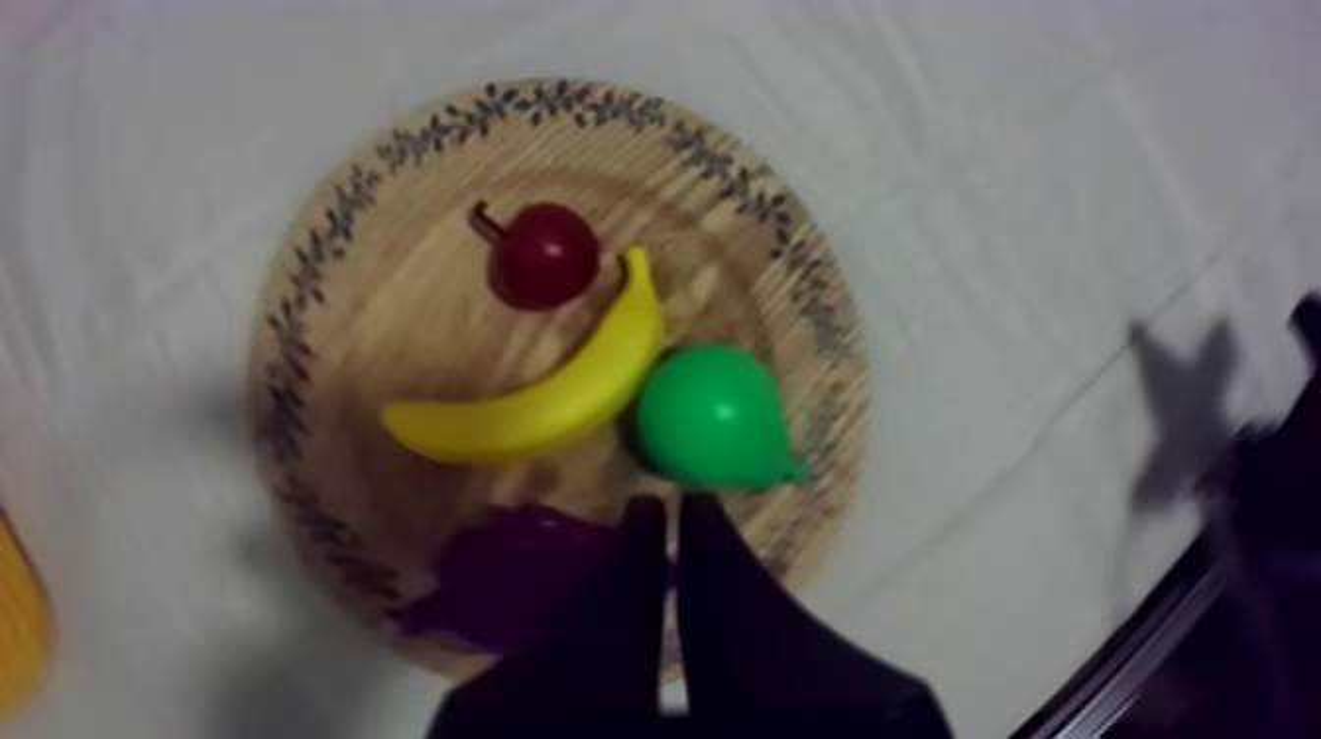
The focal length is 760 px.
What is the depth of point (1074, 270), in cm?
45.4
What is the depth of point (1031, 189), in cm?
45.3
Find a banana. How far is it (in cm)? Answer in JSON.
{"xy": [531, 405], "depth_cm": 35.4}
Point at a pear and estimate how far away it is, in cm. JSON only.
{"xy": [712, 417], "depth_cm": 34.3}
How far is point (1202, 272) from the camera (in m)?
0.479
